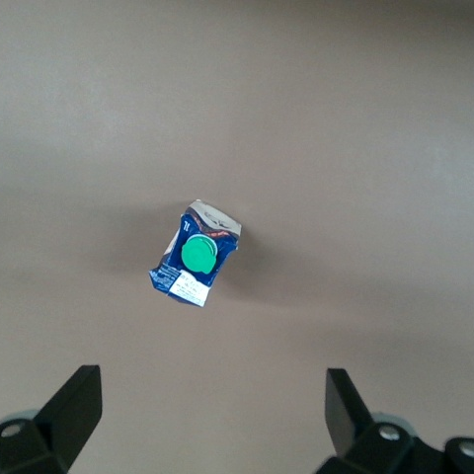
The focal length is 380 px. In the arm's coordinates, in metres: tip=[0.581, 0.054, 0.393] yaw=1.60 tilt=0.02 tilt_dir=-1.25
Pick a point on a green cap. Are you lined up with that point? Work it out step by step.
Green cap: pixel (198, 251)
Spot straight below the gripper: (236, 247)
Offset right in the image ≈ -0.030 m
Offset up in the image ≈ 0.025 m
Image right, in the arm's axes = (cos(yaw), sin(yaw)) = (cos(1.60), sin(1.60)) = (-0.029, 1.000)
Image up, in the arm's axes = (-sin(yaw), cos(yaw)) = (-1.000, -0.029)
Move = offset right · image right + offset up · image up = -0.030 · (-0.029, 1.000) + 0.025 · (-1.000, -0.029) = (-0.024, -0.031) m
New position = tip + move = (0.581, 0.054) + (-0.024, -0.031) = (0.557, 0.023) m
Length of the move = √((-0.024)² + (-0.031)²) = 0.039 m
Lined up (within 0.02 m)? 0.039 ≥ 0.02, so no
